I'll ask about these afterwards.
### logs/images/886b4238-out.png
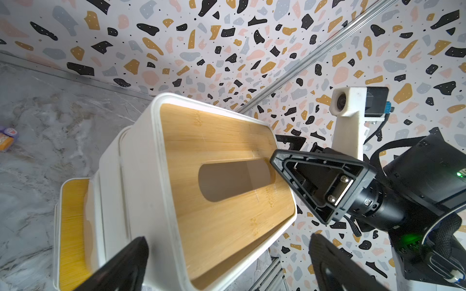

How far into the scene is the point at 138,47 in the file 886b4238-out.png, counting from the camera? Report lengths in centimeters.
44.2 cm

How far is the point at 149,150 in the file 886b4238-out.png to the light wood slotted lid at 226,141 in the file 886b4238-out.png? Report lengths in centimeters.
7.2 cm

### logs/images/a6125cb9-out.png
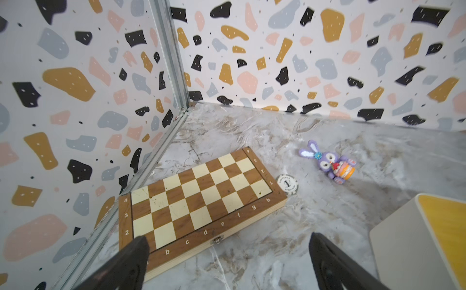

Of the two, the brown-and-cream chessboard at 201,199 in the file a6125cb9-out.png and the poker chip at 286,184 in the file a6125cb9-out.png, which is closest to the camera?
the brown-and-cream chessboard

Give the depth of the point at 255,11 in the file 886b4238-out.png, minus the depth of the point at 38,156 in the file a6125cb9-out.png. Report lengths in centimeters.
23.0 cm

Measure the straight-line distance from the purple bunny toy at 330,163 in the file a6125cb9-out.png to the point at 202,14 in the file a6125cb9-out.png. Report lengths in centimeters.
40.7 cm

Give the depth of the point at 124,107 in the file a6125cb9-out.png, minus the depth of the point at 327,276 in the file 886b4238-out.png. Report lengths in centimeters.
26.9 cm

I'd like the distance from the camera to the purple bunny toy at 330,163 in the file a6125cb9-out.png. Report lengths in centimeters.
30.6 cm

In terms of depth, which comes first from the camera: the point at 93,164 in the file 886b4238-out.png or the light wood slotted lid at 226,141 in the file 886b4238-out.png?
the light wood slotted lid at 226,141 in the file 886b4238-out.png

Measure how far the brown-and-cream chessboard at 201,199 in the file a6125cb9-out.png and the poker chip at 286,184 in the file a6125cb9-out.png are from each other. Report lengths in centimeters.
15.7 cm

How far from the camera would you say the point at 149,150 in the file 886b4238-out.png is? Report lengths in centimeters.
10.0 cm

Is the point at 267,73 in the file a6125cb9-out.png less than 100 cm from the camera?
yes

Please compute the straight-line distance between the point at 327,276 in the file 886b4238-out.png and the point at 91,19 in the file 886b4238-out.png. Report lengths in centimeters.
54.6 cm

